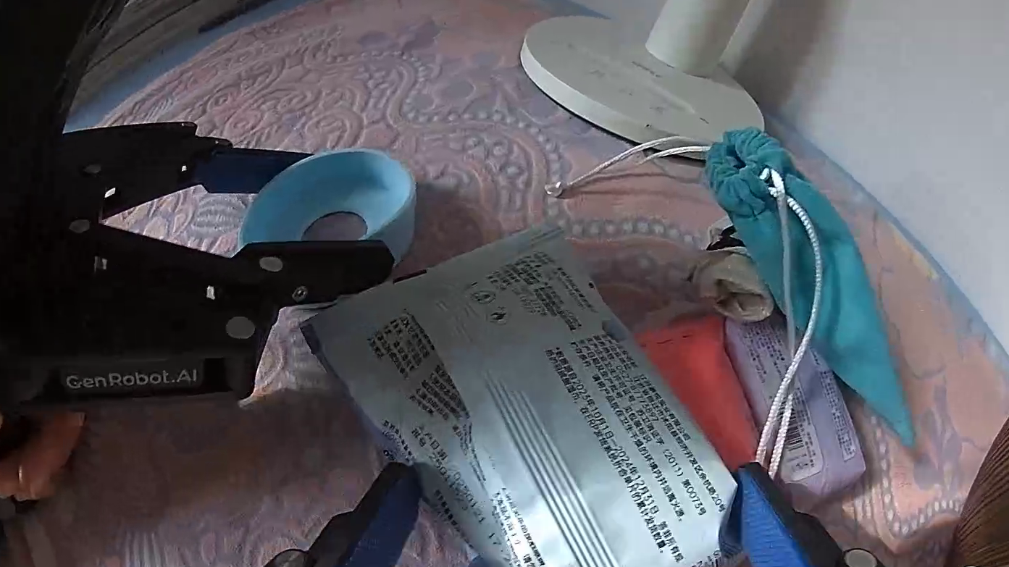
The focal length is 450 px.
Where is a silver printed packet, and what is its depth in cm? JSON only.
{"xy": [558, 437], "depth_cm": 10.3}
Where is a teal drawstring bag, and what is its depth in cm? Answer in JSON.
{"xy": [804, 248], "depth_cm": 11.2}
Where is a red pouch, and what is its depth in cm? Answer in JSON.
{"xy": [692, 371], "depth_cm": 14.1}
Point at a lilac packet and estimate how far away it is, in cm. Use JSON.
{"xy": [804, 415], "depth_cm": 13.9}
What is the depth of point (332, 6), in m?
0.24
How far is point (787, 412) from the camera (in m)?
0.13
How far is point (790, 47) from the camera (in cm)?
24.6
